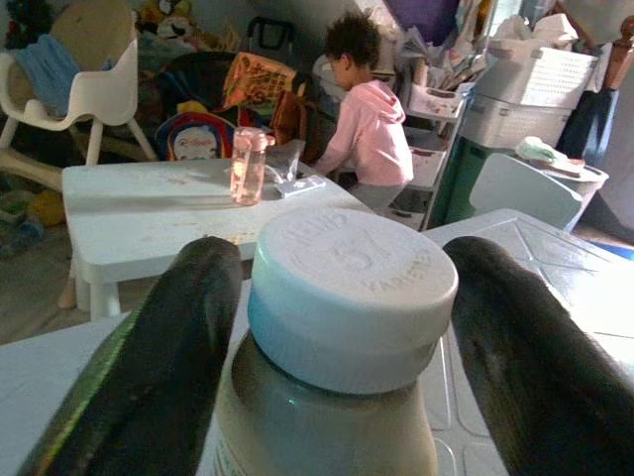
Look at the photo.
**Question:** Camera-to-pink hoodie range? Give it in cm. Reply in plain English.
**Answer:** Somewhere near 124.5 centimeters.

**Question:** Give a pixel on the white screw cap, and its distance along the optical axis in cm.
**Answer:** (352, 288), 6.6 centimeters

